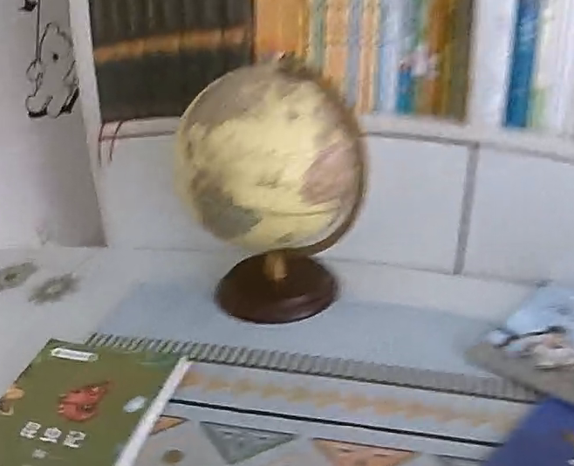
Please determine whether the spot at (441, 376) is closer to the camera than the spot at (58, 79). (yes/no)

yes

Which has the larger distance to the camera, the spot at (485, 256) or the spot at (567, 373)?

the spot at (485, 256)

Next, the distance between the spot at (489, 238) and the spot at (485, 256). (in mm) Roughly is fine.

25 millimeters

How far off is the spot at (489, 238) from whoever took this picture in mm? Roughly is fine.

628 millimeters

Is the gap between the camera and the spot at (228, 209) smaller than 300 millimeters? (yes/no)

no

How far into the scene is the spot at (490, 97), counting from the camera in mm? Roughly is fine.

576 millimeters

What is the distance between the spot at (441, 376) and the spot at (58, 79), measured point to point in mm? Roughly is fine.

2209 millimeters

